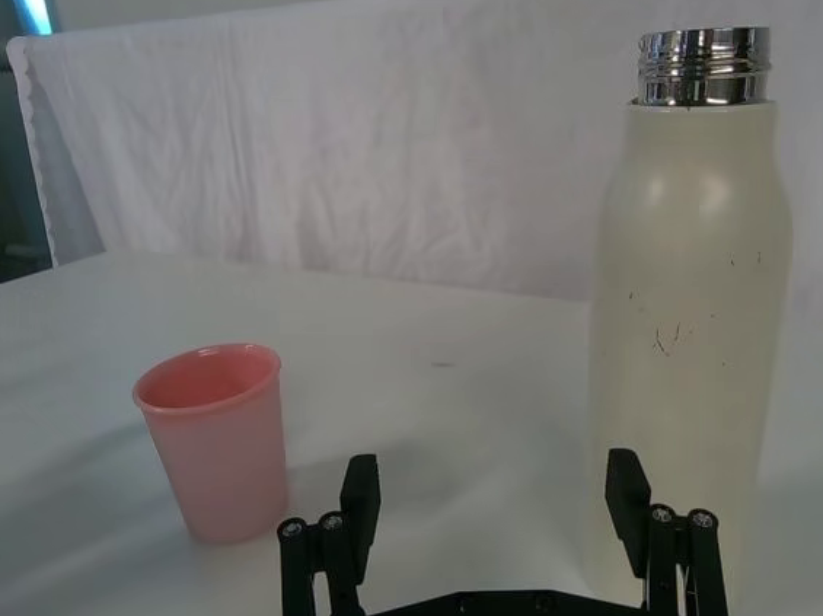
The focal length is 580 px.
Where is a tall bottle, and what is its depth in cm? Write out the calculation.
Pixel: (694, 230)
Endpoints: (593, 306), (778, 321)
Size in the image = √((778 − 593)² + (321 − 306)²) = 186 px
True size ≈ 5.6 cm
Depth = focal length × true size / size in the image = 580 × 5.6 / 186 = 17.5 cm
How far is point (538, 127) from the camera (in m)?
0.575
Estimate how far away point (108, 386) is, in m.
0.453
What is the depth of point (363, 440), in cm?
36.3
